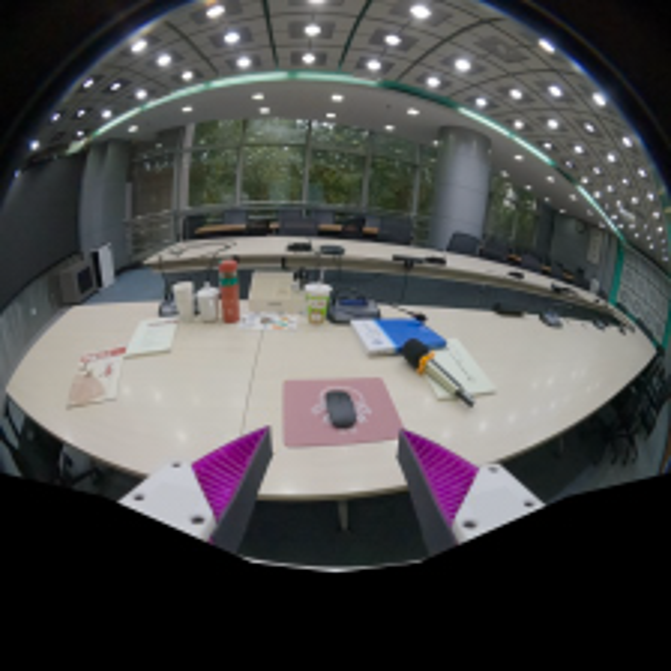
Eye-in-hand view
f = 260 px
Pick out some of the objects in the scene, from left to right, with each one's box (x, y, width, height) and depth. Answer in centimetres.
white paper booklet: [126, 318, 51, 38], 73.8 cm
black microphone: [159, 255, 21, 63], 89.9 cm
white bottle: [198, 282, 21, 42], 82.7 cm
red bottle: [219, 261, 21, 63], 84.5 cm
white paper booklet: [240, 312, 60, 18], 93.8 cm
pink mouse pad: [285, 377, 116, 69], 53.3 cm
white green cup: [306, 285, 27, 42], 87.6 cm
black computer mouse: [327, 389, 29, 39], 54.0 cm
white paper booklet: [350, 321, 45, 35], 84.4 cm
blue folder: [374, 318, 72, 35], 90.0 cm
black microphone: [401, 338, 72, 69], 72.7 cm
white paper booklet: [425, 338, 69, 63], 79.9 cm
gray cylindrical column: [428, 126, 63, 123], 334.8 cm

